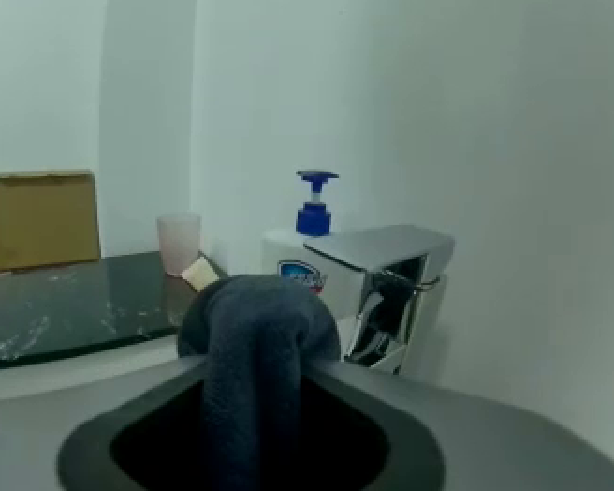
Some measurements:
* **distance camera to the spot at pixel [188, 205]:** 60.8 cm.
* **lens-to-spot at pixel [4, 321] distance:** 23.6 cm.
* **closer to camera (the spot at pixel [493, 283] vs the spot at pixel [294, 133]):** The spot at pixel [493, 283].
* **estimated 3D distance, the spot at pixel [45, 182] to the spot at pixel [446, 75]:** 94.2 cm.
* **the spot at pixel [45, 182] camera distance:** 58.4 cm.
